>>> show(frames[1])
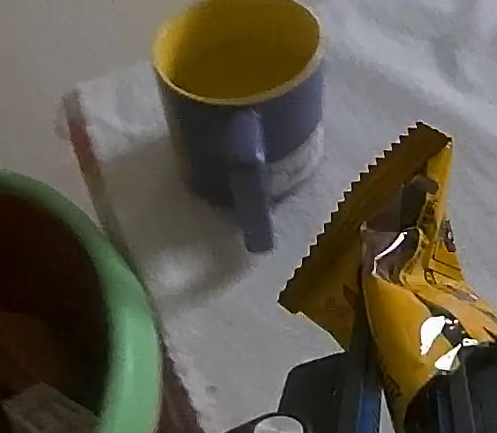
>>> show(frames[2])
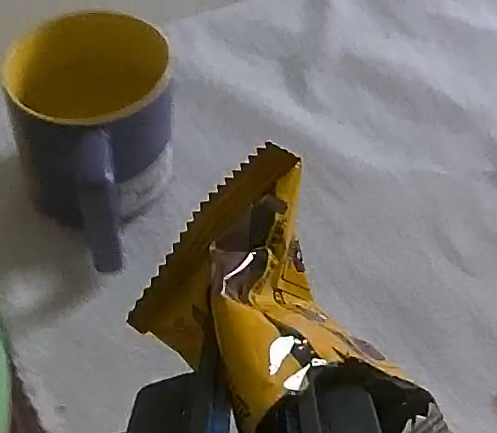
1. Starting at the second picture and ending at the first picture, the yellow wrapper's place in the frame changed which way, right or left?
Right
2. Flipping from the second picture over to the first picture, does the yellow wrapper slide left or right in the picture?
Right
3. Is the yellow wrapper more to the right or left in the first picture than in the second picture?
Right
